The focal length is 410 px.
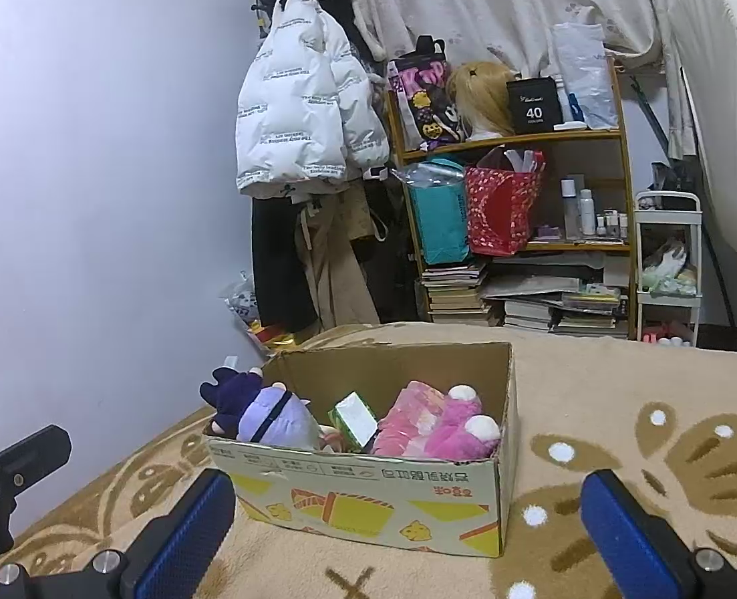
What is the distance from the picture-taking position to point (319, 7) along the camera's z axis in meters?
1.11

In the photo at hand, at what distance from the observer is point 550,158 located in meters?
1.18

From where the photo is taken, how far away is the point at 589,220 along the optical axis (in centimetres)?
110.1

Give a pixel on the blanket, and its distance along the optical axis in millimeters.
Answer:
[709, 457], 263 millimeters

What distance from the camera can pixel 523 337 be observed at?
60.2 centimetres

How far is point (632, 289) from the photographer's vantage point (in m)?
1.01

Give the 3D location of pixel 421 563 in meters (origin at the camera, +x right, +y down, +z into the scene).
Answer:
(0.038, 0.202, 0.269)

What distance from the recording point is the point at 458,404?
0.27 m

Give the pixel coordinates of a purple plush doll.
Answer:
(266, 414)

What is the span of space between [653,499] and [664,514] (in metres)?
0.02

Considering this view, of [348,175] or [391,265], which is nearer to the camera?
[348,175]

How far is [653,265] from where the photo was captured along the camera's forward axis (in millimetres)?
965

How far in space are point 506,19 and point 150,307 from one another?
1484mm

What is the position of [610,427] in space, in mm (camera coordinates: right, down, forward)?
(247, 126, 355)

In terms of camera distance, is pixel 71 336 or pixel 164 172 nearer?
pixel 71 336

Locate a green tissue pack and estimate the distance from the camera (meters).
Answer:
[353, 421], 0.349 meters

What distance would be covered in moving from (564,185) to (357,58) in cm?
74.1

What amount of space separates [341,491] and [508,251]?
0.98 meters

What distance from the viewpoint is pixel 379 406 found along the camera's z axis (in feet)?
1.35

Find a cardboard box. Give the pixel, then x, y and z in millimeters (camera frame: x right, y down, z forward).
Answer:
(369, 499), at (-1, 140, 267)

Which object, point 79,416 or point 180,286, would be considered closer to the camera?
point 79,416
